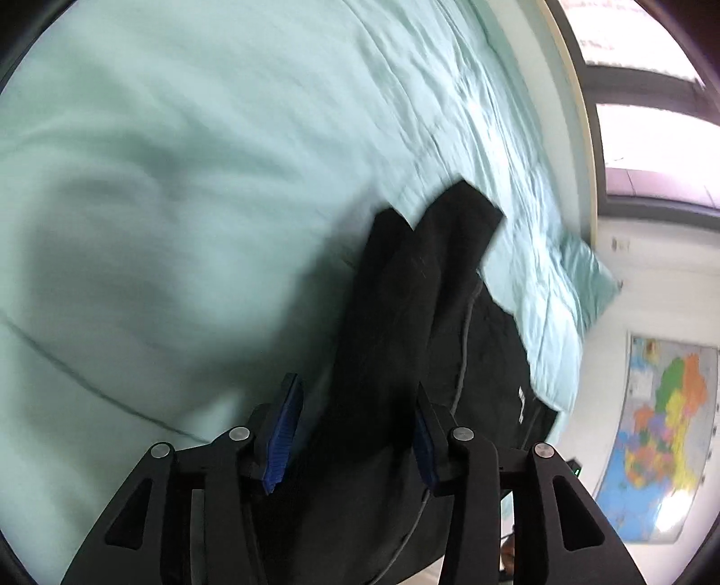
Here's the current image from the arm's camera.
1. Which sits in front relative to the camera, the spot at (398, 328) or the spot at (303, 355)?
spot at (398, 328)
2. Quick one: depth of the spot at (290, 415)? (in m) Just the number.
0.095
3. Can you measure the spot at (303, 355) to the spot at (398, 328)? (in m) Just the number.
0.068
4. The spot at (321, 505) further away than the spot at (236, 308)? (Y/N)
N
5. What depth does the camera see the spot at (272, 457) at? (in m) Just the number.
0.070
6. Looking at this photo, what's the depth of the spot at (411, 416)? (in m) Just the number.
0.105
